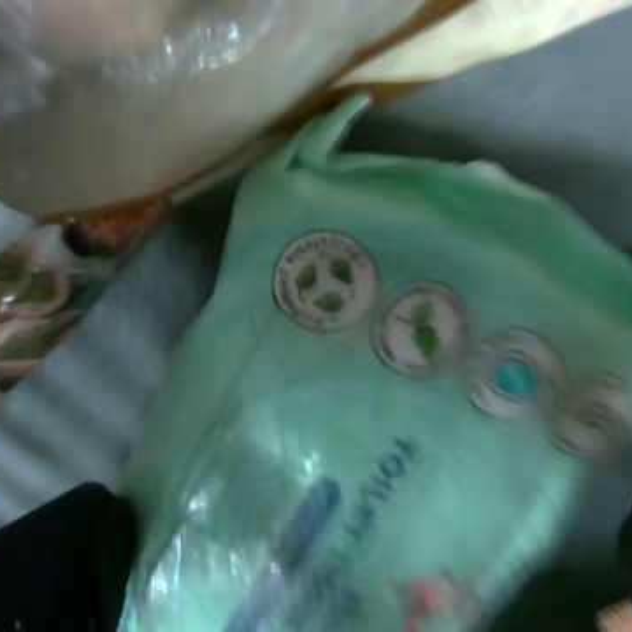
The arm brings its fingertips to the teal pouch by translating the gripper 0.4 in to the right, 1.3 in up and 0.0 in back.
